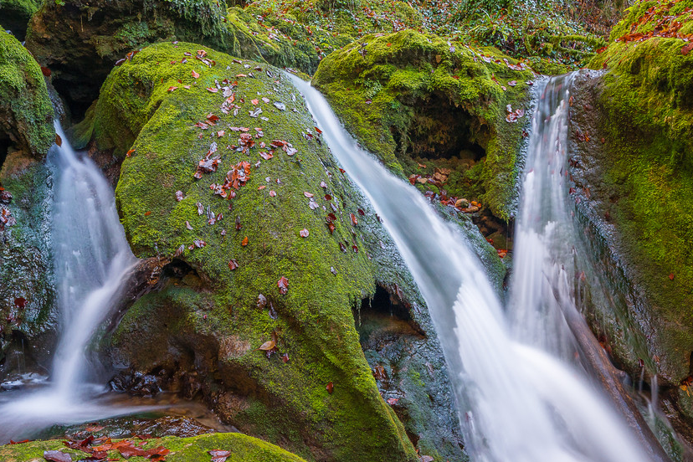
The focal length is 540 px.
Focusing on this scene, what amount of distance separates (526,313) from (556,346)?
518mm

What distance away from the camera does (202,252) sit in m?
4.70

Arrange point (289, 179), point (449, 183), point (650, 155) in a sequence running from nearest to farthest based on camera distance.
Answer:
point (289, 179), point (650, 155), point (449, 183)

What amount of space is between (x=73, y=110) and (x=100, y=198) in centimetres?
227

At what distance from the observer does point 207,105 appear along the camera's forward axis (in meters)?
5.93

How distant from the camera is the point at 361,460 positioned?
3.89 metres

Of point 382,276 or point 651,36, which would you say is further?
point 651,36

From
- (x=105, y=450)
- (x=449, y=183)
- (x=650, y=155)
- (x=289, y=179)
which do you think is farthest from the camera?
(x=449, y=183)

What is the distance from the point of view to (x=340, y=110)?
770 centimetres

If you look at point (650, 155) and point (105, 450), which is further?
point (650, 155)

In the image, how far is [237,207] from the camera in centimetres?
494

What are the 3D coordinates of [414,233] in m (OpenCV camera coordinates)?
(0.83, 0.05, 6.28)

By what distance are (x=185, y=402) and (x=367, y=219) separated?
2551 millimetres

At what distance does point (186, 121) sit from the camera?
5.65 metres

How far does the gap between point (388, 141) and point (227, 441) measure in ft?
17.4

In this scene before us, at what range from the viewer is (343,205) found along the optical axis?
220 inches

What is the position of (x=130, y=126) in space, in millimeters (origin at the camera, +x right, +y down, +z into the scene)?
(-2456, -1179, 6695)

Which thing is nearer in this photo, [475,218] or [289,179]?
[289,179]

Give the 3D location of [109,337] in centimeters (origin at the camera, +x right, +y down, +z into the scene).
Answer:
(-209, 98, 502)

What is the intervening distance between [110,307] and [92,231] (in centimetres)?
130

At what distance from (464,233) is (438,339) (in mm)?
2031

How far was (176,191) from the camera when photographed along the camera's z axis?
5050 mm

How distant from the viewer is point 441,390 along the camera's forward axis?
15.5ft
